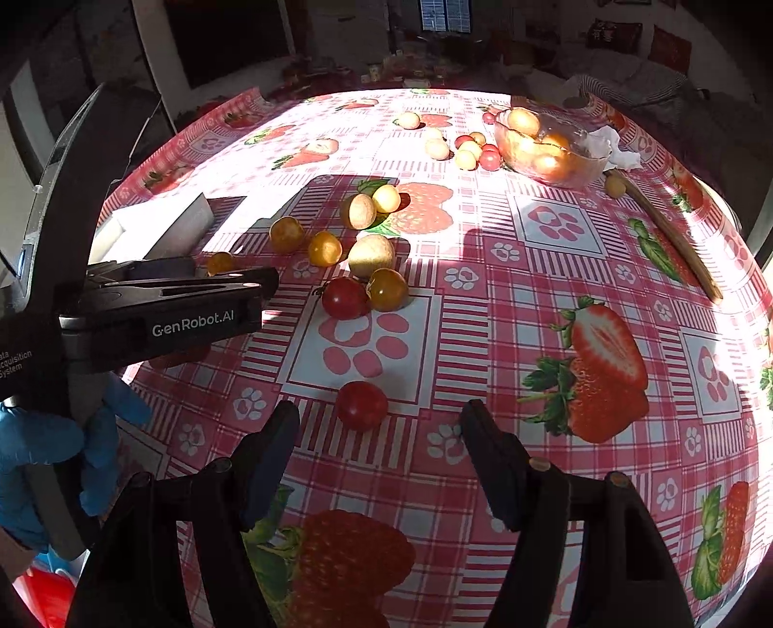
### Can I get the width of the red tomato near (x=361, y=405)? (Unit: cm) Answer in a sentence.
The width of the red tomato near (x=361, y=405) is 2.1 centimeters.

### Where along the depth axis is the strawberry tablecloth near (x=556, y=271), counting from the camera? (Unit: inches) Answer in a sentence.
The strawberry tablecloth near (x=556, y=271) has a depth from the camera of 6.4 inches.

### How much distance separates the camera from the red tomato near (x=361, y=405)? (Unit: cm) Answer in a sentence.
Seen from the camera, the red tomato near (x=361, y=405) lies at a depth of 11.4 centimeters.

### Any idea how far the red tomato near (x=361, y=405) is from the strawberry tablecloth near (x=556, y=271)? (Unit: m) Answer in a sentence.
As the crow flies, the red tomato near (x=361, y=405) to the strawberry tablecloth near (x=556, y=271) is 0.146 meters.

